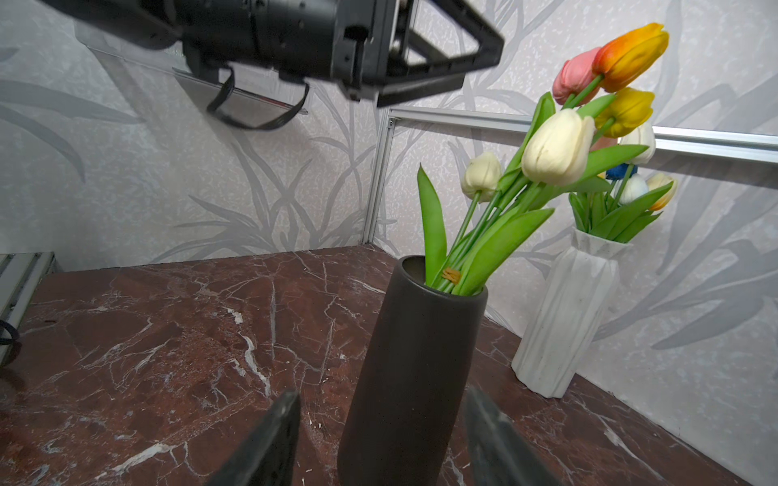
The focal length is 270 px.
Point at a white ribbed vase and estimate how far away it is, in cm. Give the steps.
Pixel: (564, 320)
Edge pixels: (534, 391), (601, 238)
Apparent span = √((601 − 534)² + (391 − 238)²) = 167 px
True span ≈ 23.8 cm
Distance from the camera = focal length × true span / apparent span = 270 × 23.8 / 167 = 38.5 cm
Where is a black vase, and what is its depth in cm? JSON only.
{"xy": [412, 357], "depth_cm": 19.2}
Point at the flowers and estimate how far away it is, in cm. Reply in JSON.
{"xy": [555, 147], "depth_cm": 16.7}
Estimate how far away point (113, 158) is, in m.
0.515
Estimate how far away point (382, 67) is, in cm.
15.4
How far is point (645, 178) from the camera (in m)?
0.451
